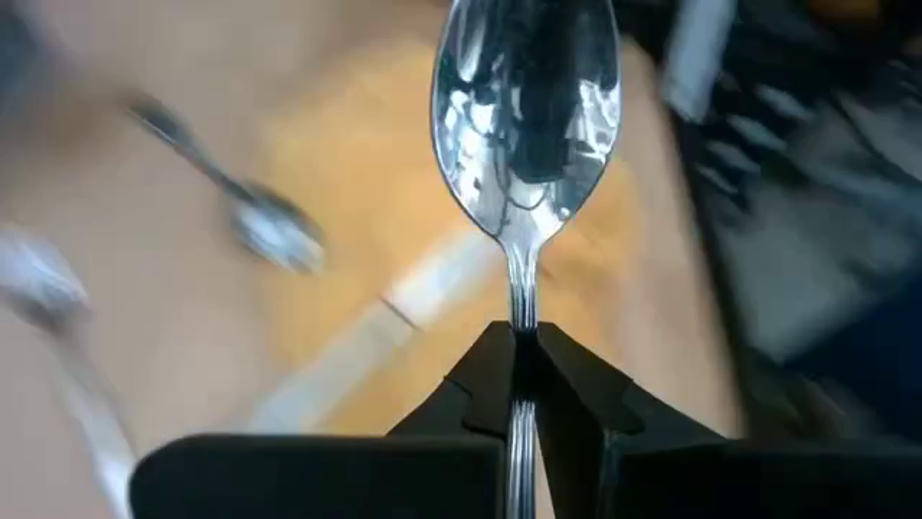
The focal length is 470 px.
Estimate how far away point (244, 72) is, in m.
0.37
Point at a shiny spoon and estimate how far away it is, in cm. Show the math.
Pixel: (526, 78)
Opposite edges: (444, 177), (600, 177)
Span in the image = 600 - 444 = 156 px
Real span ≈ 3.5 cm
Depth = focal length · real span / span in the image = 470 · 3.5 / 156 = 10.5 cm
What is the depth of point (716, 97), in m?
0.49
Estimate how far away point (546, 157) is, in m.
0.10
